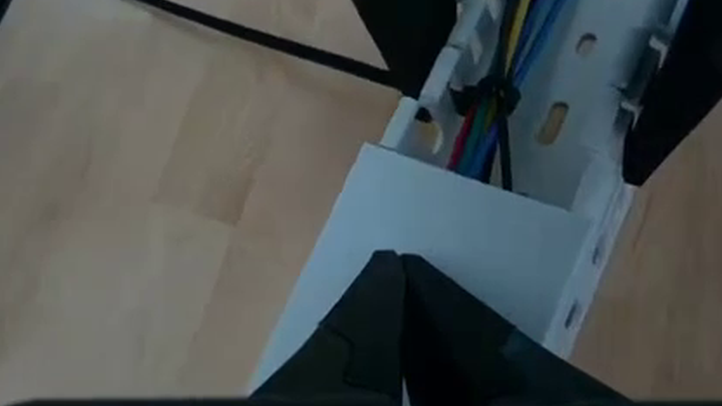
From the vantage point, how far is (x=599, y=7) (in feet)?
0.385

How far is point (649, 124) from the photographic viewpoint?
0.100m

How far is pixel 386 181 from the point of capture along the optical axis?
0.362 ft

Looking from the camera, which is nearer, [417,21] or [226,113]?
[417,21]

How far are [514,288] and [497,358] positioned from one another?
0.031 metres

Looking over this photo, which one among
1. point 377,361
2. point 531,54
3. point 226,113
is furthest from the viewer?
point 226,113

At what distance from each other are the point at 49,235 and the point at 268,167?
10.7 cm

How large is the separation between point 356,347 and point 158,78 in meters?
0.194

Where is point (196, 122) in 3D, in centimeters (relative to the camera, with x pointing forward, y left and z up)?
(21.5, 6.3, 3.1)

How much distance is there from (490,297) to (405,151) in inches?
1.35

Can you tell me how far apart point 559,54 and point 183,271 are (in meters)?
0.144

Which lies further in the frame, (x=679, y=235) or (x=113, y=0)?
(x=113, y=0)

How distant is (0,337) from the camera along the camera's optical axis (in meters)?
0.228

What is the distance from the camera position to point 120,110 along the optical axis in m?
0.233

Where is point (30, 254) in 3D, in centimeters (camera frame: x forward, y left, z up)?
(23.4, 13.9, -2.1)

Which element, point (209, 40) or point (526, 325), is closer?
point (526, 325)

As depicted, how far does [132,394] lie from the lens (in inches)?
7.72

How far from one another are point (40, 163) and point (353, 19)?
155 millimetres

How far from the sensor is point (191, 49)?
22.5 cm

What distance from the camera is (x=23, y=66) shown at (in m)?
0.267

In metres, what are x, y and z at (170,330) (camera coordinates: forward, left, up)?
(0.195, 0.066, -0.044)

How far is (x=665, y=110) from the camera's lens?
98 millimetres

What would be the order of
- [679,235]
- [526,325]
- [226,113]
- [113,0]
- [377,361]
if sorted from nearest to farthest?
[377,361] → [526,325] → [679,235] → [226,113] → [113,0]
